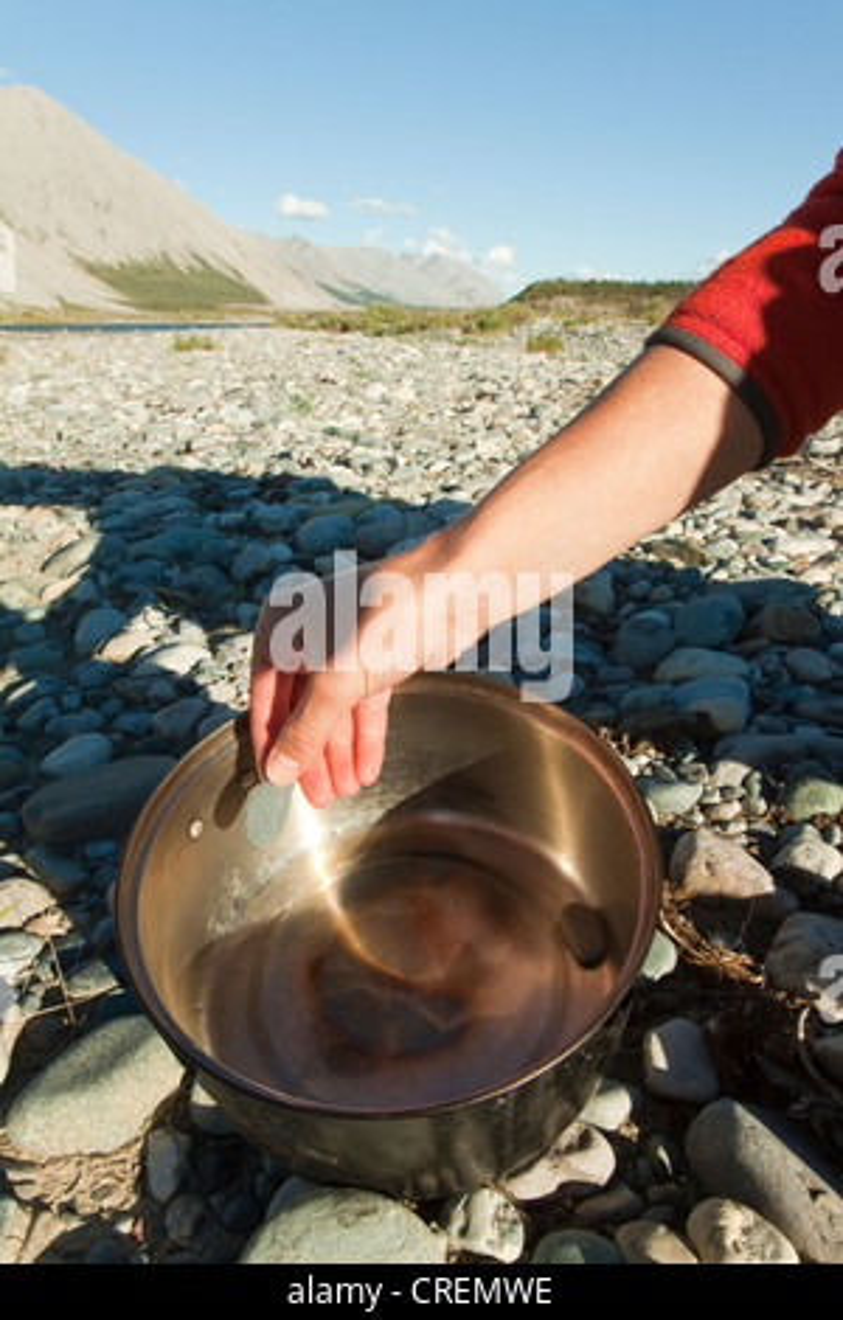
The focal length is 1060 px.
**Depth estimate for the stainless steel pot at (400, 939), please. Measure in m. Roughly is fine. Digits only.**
0.48

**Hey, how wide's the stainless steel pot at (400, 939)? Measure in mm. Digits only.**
226

